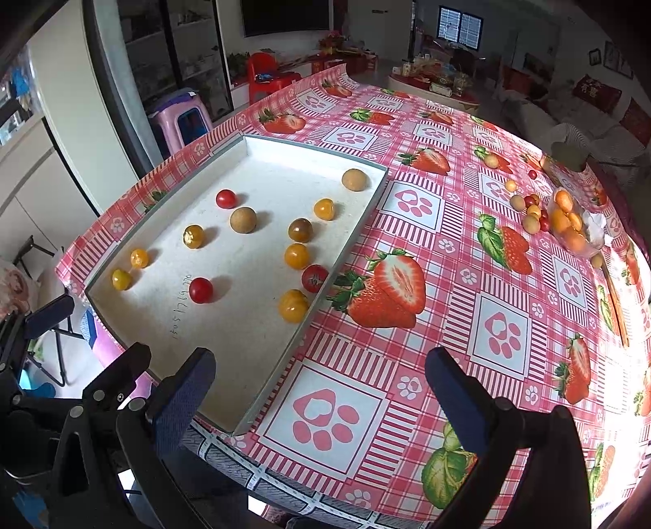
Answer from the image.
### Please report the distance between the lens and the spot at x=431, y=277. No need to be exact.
9 inches

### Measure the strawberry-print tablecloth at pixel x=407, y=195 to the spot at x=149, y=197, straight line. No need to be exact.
12 inches

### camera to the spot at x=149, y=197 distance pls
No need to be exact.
10 inches

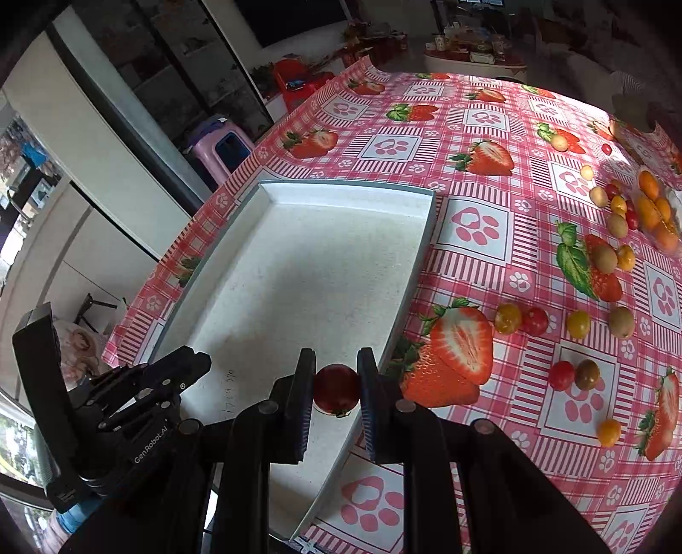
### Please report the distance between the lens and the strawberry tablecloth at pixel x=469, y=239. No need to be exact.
8 inches

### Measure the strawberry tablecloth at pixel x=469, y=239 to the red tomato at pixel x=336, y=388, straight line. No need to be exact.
7 inches

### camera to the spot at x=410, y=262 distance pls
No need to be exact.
8 inches

